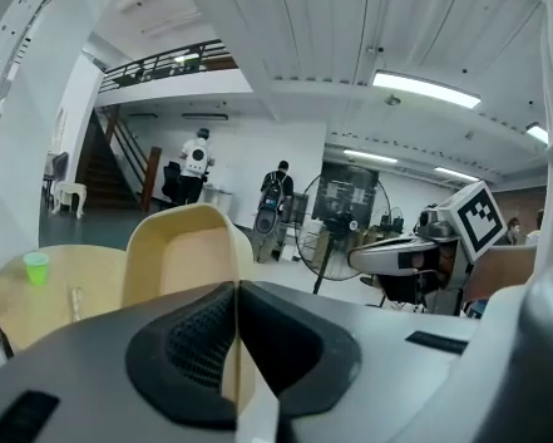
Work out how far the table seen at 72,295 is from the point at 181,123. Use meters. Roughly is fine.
5.07 meters

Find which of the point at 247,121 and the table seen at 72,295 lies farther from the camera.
the point at 247,121

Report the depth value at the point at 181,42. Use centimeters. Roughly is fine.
402 centimeters

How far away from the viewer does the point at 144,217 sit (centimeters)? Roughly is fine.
268 centimeters

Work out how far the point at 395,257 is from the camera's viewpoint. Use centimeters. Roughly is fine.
22 centimeters

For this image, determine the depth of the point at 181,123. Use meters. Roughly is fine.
4.11 meters

